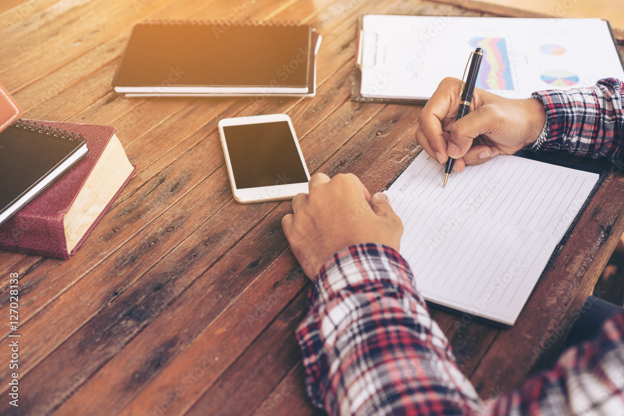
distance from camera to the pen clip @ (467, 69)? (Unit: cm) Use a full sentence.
The distance from the camera to the pen clip @ (467, 69) is 53.6cm.
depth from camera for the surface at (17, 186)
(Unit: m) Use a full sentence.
The estimated depth of the surface at (17, 186) from the camera is 0.462m.
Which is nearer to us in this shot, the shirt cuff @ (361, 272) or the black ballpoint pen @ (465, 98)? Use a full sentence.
Between the shirt cuff @ (361, 272) and the black ballpoint pen @ (465, 98), the one that comes first in depth is the shirt cuff.
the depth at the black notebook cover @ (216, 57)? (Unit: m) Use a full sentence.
The black notebook cover @ (216, 57) has a depth from the camera of 0.639m.
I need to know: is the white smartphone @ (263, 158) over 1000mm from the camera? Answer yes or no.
no
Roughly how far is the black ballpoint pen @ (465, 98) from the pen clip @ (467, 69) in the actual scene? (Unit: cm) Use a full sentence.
The Euclidean distance from the black ballpoint pen @ (465, 98) to the pen clip @ (467, 69) measures 3.0cm.
